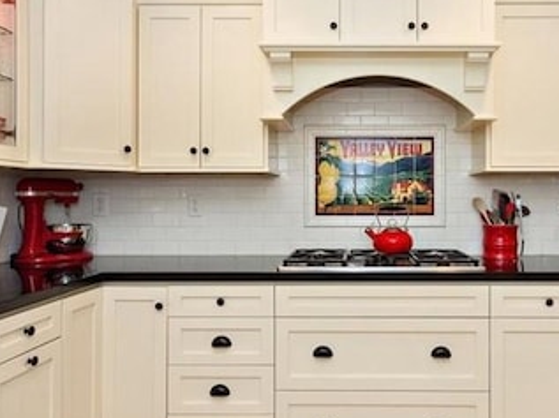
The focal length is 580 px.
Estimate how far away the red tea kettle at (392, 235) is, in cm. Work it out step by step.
Edge pixels: (366, 235), (412, 235)
Physical span: about 22.2 cm
Span in the image = 412 - 366 = 46 px
Depth = focal length * physical span / span in the image = 580 * 22.2 / 46 = 279.9 cm
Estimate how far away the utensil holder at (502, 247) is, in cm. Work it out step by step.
Edge pixels: (500, 223), (500, 271)
Physical span: about 23.2 cm
Span in the image = 271 - 223 = 48 px
Depth = focal length * physical span / span in the image = 580 * 23.2 / 48 = 280.3 cm
